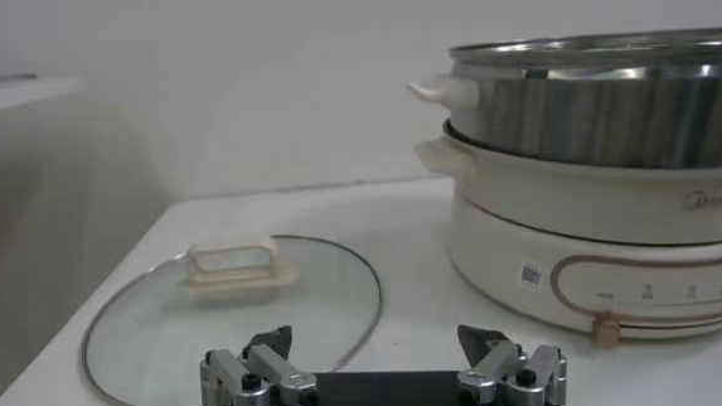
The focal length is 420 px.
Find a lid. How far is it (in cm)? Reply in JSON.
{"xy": [217, 296], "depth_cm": 43.4}
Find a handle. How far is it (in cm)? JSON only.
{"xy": [449, 91], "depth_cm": 33.4}
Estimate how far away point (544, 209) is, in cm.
31.2
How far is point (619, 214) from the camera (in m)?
0.28
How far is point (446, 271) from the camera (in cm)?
45.1
